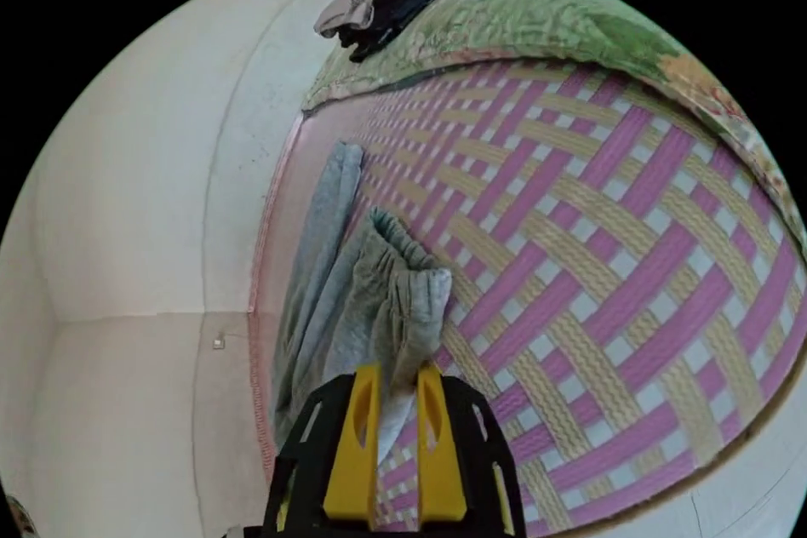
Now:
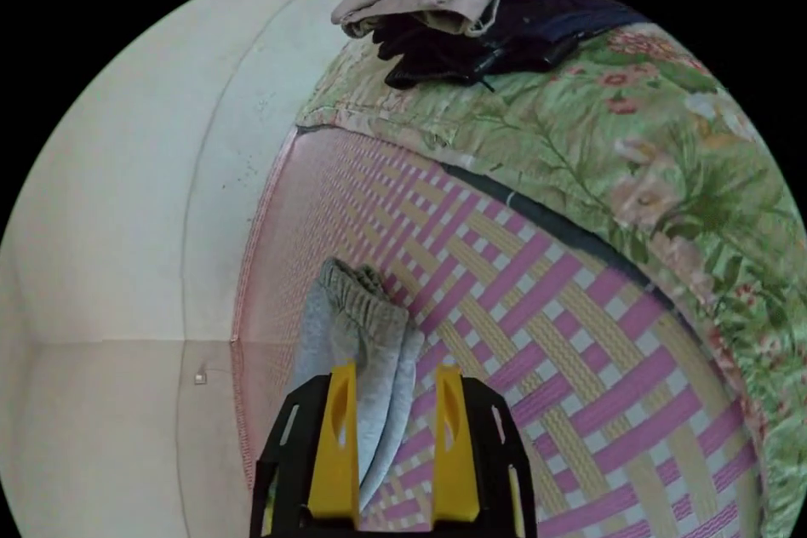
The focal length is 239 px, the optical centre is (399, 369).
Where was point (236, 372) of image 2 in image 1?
[252, 338]
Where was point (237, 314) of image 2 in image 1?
[254, 285]
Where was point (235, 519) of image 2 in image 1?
[243, 469]
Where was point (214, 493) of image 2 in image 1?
[225, 447]
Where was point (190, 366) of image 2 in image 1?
[209, 334]
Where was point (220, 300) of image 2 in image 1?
[238, 271]
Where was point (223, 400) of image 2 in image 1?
[239, 363]
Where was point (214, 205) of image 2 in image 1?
[232, 184]
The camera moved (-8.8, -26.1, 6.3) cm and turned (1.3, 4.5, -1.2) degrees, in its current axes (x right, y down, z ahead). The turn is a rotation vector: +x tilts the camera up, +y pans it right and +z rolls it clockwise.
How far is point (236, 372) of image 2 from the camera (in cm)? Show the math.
In image 1: (252, 338)
Lens distortion: too large to triangulate
Estimated depth ≈ 155.0 cm
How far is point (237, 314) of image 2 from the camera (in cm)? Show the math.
In image 1: (254, 285)
Lens distortion: too large to triangulate
Estimated depth ≈ 150.3 cm
